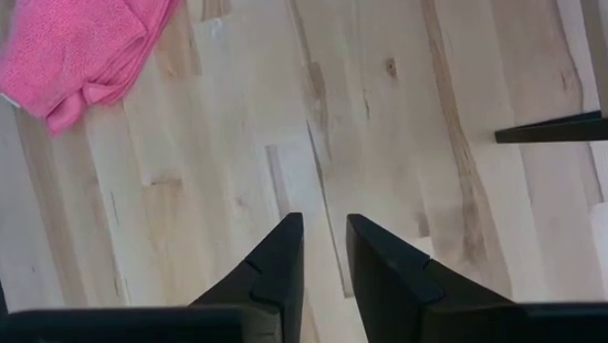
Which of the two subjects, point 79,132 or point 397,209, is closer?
point 397,209

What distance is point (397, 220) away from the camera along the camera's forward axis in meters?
0.33

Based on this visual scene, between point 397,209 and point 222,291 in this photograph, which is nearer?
point 222,291

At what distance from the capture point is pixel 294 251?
0.257 feet

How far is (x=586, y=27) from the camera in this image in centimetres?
17.1

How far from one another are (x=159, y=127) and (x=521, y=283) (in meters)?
0.36

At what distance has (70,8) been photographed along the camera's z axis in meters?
0.33

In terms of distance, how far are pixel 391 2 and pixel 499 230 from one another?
222 mm

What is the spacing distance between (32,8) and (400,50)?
341mm

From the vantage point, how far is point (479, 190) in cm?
31.6

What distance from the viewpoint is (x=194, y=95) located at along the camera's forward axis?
343 mm

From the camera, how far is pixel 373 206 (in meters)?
0.33

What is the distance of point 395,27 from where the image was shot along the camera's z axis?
315mm

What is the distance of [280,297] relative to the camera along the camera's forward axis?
0.06 meters

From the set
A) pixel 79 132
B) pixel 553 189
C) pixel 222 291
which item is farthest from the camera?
pixel 79 132

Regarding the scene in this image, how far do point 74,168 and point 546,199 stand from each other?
0.45 metres

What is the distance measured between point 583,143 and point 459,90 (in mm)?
112

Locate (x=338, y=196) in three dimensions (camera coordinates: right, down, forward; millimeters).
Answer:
(32, 23, 332)

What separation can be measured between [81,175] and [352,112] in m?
0.28

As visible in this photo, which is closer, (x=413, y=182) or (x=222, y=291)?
(x=222, y=291)

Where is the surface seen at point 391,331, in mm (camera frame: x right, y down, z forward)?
(18, 33, 74)

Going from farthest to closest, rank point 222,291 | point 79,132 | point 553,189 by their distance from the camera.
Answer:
point 79,132
point 553,189
point 222,291

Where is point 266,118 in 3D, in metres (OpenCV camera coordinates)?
(-0.035, -0.049, 0.336)
